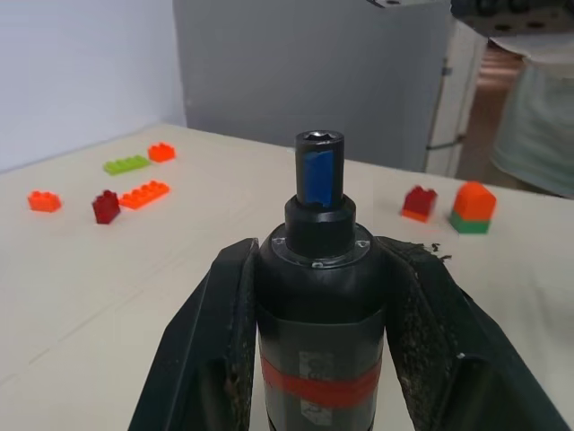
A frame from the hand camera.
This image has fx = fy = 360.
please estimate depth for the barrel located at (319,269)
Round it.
Somewhere near 8 cm.
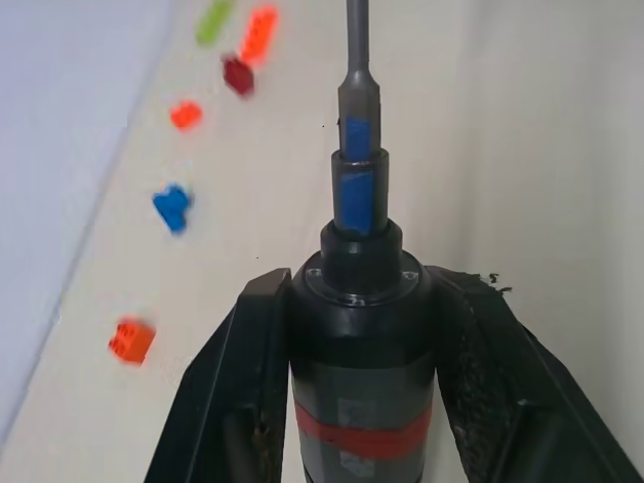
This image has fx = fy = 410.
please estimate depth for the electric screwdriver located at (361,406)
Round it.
Somewhere near 8 cm.
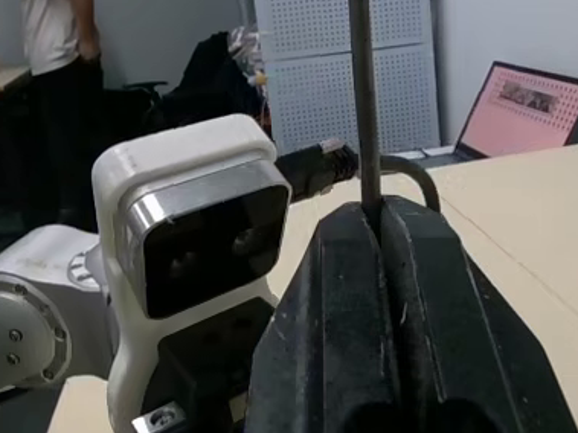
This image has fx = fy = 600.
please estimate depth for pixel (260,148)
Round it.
Somewhere near 16 cm.
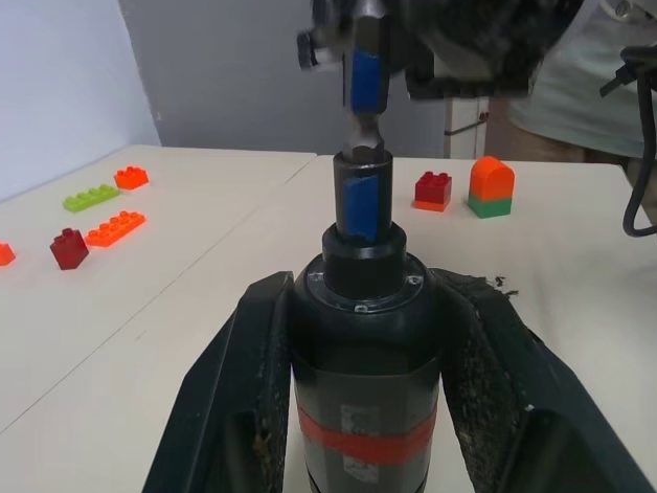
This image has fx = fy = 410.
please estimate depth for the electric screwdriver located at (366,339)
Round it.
Somewhere near 8 cm.
